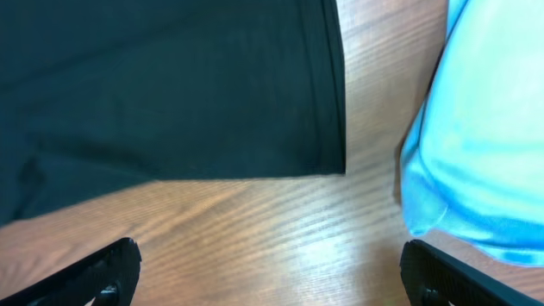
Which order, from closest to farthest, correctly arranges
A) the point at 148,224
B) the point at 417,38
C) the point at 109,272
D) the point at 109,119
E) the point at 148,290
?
the point at 109,272 → the point at 417,38 → the point at 109,119 → the point at 148,224 → the point at 148,290

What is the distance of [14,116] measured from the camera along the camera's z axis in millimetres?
318

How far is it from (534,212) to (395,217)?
10.1 centimetres

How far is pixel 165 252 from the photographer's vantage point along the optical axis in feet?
1.064

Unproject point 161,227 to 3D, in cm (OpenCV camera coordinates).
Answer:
(-12.5, 8.4, 31.5)

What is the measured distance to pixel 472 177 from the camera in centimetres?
22.1

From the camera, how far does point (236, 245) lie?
29.8 centimetres

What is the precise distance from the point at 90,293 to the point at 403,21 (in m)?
0.239

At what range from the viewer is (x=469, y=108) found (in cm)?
20.4

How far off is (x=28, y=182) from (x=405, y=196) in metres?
0.425

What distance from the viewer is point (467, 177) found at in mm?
221

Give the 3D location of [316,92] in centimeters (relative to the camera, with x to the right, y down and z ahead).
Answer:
(3.7, -5.1, 23.4)

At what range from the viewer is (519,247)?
220mm

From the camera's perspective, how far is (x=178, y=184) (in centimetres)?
29.3

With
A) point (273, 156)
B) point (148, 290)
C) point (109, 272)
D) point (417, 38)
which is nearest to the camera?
point (109, 272)

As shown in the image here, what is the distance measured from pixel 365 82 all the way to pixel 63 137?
0.323 meters

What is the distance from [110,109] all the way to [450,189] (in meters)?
0.325

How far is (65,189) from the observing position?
1.076 ft

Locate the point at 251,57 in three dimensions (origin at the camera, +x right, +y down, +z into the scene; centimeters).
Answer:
(-1.8, -8.2, 23.8)

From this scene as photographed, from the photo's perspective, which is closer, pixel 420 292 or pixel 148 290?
pixel 420 292

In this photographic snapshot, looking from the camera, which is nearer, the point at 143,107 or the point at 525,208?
the point at 525,208

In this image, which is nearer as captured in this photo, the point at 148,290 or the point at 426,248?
the point at 426,248

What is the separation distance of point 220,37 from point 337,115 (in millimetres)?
121
